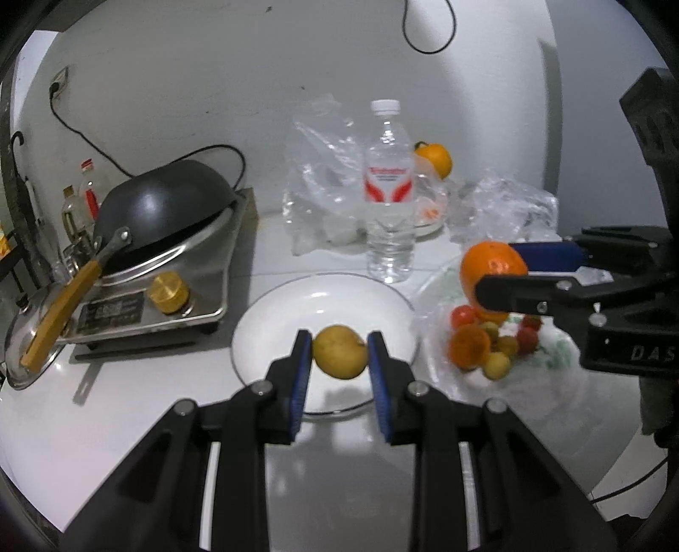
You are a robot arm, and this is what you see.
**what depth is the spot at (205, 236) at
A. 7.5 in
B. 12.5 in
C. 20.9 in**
B

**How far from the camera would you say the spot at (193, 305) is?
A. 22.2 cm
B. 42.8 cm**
A

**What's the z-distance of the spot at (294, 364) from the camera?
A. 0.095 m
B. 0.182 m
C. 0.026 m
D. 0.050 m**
A

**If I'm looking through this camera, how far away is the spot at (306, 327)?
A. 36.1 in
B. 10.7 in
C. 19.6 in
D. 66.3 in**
B

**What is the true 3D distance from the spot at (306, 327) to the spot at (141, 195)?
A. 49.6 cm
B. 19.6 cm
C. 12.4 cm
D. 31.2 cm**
D

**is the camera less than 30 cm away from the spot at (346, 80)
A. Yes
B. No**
B

